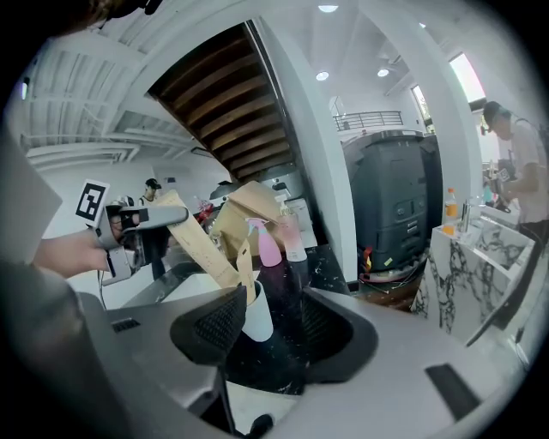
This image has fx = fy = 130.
Q1. How far into the scene is the white cup at (255, 315), counting from the camera?
A1. 194 mm

Q2. Tell me the distance between the white cup at (255, 315) and the spot at pixel (258, 158).
A2. 2413 mm

Q3. Where along the depth axis is the spot at pixel (242, 153), counting from the camera?
A3. 2090 mm

